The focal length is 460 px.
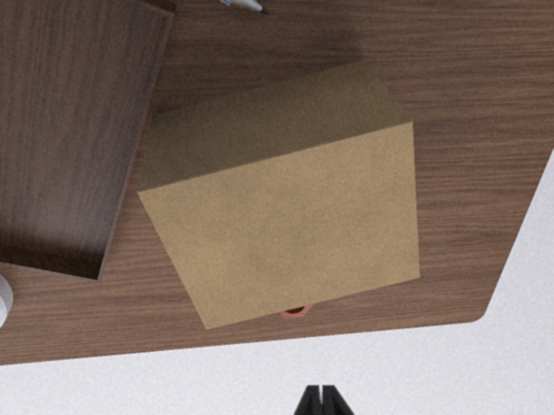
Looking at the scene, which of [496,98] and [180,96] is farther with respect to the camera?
[496,98]

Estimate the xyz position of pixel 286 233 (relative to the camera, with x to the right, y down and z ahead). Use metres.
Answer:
(0.006, 0.016, 0.286)

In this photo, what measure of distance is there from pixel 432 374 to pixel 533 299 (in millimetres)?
156

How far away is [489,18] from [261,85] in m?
0.165

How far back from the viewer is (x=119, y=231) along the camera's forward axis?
39.2 cm

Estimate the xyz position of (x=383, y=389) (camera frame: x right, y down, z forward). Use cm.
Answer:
(13.6, 23.2, 58.9)

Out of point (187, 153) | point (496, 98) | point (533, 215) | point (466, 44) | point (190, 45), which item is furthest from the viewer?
point (533, 215)

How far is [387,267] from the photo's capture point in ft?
1.033

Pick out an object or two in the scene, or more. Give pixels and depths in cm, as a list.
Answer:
- box (285,194): 26.8 cm
- tray (72,124): 32.8 cm

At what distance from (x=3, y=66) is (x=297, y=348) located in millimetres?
387

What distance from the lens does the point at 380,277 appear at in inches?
12.60

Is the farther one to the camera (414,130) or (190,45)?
(414,130)

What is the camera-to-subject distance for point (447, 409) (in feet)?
2.094

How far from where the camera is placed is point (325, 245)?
0.296 m

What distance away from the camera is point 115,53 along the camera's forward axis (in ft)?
0.994

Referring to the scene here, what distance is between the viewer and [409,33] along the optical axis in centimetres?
32.2

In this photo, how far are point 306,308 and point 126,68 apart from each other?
0.892 feet

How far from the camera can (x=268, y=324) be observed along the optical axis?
1.597 ft
